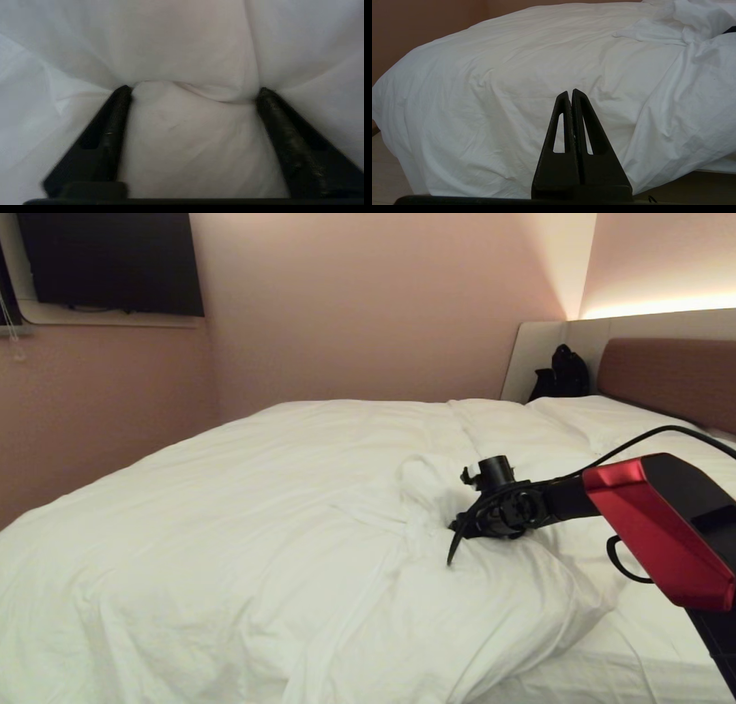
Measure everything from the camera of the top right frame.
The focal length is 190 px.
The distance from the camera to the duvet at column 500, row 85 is 48.1 centimeters.
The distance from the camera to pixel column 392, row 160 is 99.2 centimeters.
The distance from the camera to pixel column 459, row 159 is 46.8 centimeters.
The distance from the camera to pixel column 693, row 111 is 38.4 centimeters.
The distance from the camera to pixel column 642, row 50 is 48.6 centimeters.
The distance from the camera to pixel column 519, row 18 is 109.0 centimeters.
